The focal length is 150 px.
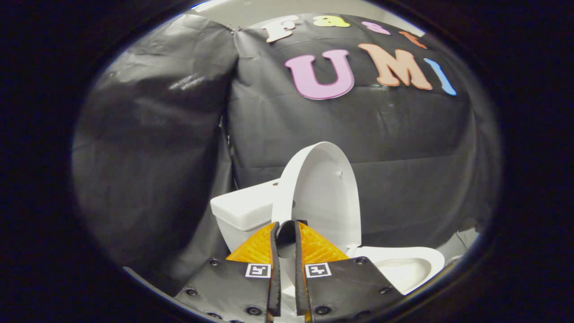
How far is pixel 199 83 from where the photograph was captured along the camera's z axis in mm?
398

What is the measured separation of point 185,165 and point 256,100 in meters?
0.469

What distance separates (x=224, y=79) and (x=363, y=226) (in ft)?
3.368

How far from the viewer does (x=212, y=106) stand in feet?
1.676

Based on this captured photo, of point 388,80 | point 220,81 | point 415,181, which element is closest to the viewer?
point 388,80

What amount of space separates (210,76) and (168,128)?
0.338 m

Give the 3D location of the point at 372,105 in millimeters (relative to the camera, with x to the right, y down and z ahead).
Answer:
(331, -289, 477)

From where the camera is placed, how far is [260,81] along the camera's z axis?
61.1 cm

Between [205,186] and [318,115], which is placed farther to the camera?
[318,115]

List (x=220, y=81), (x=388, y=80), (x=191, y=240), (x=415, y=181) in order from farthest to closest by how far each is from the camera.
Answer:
1. (x=220, y=81)
2. (x=415, y=181)
3. (x=388, y=80)
4. (x=191, y=240)

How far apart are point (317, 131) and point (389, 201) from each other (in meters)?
0.465

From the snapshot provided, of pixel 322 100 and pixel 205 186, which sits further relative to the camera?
pixel 322 100

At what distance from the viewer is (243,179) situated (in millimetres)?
695

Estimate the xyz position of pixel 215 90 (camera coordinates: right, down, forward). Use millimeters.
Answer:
(-331, -392, 504)

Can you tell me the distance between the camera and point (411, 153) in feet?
1.486

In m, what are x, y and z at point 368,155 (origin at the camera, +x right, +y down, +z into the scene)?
(0.308, -0.052, 0.524)

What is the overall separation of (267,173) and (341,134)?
375 millimetres

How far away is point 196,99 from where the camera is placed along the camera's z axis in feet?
1.341

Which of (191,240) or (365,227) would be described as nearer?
(191,240)

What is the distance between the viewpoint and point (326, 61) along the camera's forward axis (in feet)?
1.587

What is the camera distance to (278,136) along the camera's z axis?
24.79 inches

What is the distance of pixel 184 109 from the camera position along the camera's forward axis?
1.198 ft

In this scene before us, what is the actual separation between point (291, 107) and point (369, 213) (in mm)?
631
